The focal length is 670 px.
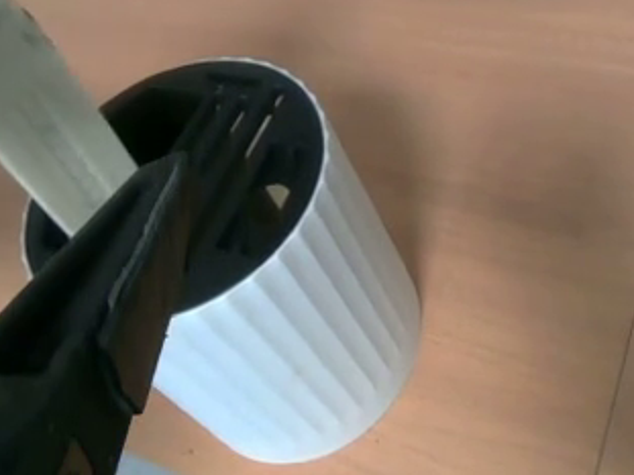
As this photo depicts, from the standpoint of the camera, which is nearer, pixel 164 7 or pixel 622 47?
pixel 622 47

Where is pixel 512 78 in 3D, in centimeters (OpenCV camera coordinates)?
(16.7, -13.5, 54.3)

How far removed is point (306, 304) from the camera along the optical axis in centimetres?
31.0

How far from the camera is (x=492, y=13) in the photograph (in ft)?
1.95

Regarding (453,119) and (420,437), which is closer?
(420,437)

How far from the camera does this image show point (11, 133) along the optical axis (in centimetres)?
26.9

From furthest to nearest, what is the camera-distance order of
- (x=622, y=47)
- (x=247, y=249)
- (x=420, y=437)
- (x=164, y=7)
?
(x=164, y=7) → (x=622, y=47) → (x=420, y=437) → (x=247, y=249)

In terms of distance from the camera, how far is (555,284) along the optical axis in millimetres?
428

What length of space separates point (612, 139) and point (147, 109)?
0.34 m

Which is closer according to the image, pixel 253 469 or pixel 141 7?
pixel 253 469

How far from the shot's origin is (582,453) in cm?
36.5

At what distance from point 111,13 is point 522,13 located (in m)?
0.49

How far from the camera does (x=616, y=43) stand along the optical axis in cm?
52.7

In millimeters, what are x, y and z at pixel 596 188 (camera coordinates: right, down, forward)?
(203, -35, 458)

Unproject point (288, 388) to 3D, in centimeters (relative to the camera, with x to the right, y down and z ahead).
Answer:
(-1.3, 7.5, 34.0)

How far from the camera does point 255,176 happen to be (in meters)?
0.30

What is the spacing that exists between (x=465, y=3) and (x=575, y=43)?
4.86 inches

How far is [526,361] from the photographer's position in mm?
405

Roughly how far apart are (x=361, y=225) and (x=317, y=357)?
0.227ft

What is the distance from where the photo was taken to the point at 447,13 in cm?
61.4

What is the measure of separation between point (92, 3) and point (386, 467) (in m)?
0.68

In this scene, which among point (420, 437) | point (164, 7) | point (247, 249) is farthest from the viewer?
point (164, 7)

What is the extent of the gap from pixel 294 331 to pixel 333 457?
5.46 inches
